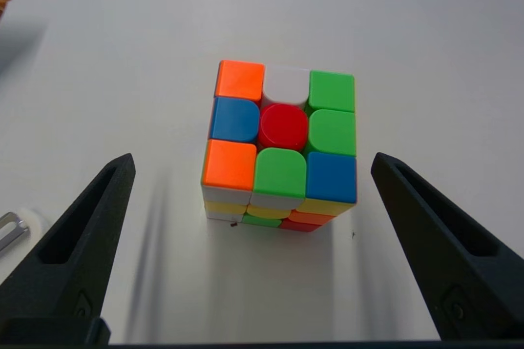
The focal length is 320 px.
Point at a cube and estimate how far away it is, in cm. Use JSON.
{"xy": [280, 174], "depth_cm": 11.3}
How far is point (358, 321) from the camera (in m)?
0.151
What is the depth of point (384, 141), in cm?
18.5
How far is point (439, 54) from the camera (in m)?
0.208
